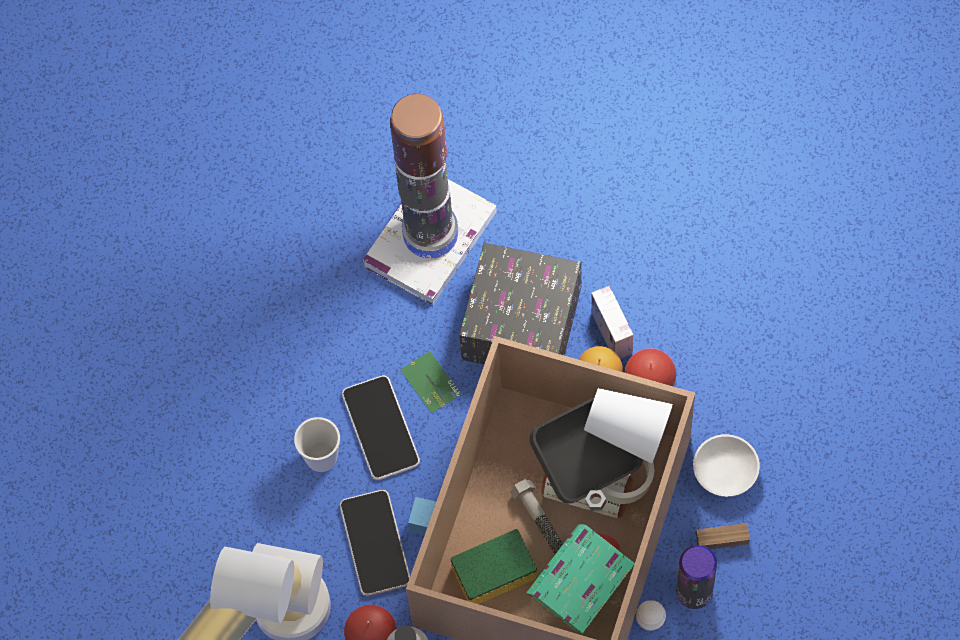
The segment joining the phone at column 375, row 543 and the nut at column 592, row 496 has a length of 1.1 ft.
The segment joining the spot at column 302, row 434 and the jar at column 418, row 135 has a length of 1.6 ft.
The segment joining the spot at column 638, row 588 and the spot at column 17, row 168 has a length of 3.9 ft.
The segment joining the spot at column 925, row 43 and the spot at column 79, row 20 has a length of 4.4 ft.
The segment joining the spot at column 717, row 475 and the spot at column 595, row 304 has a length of 1.0 ft.
